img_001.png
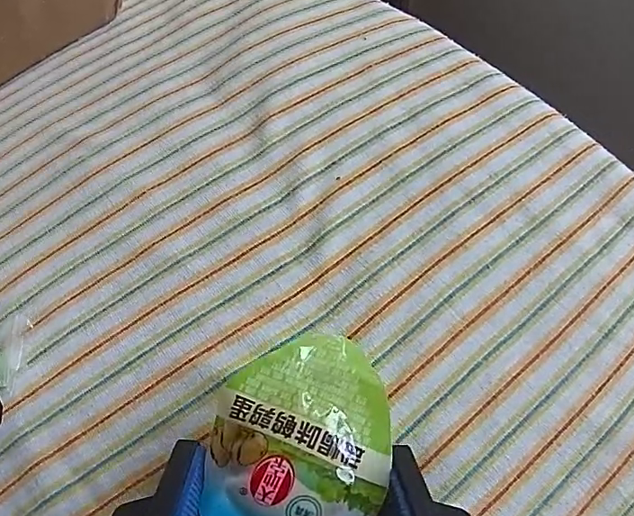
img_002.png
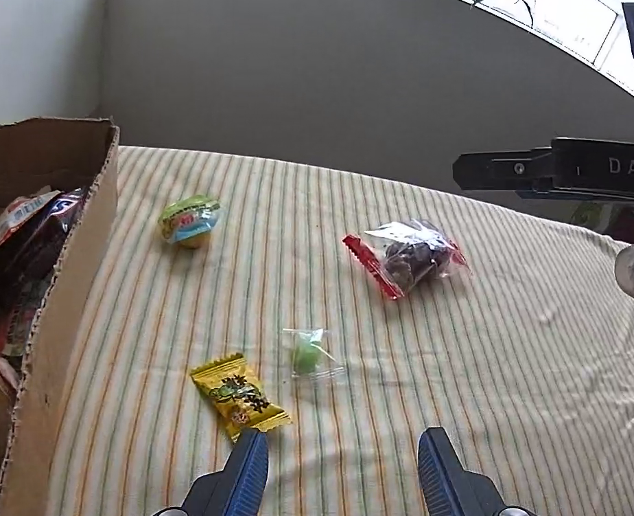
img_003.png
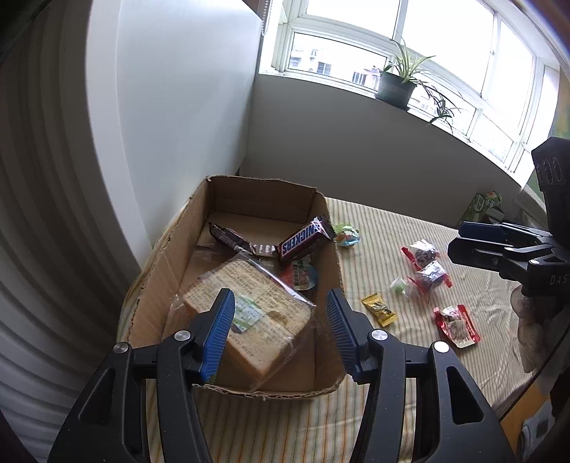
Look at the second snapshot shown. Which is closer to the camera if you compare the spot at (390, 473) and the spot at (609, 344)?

the spot at (390, 473)

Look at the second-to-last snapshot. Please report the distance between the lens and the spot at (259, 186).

31.9 centimetres

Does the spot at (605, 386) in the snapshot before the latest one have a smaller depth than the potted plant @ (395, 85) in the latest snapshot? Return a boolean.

true

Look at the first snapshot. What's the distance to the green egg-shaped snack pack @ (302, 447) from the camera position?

10.4 centimetres

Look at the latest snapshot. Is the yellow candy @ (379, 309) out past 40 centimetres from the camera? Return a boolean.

false

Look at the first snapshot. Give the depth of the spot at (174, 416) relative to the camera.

12.8 centimetres

